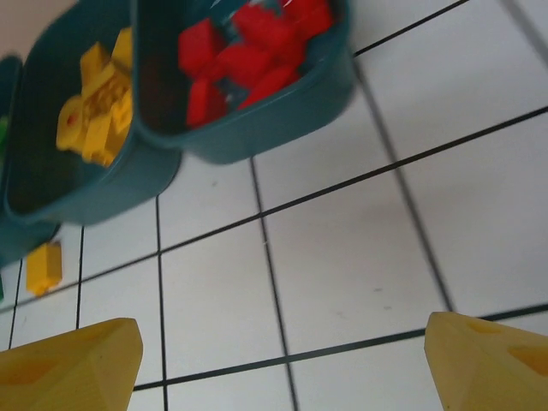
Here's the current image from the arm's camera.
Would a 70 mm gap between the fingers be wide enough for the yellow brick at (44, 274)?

yes

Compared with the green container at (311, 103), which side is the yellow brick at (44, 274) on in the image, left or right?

left

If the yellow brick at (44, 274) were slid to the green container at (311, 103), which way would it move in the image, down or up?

up

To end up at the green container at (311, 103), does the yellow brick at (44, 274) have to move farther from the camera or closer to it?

closer

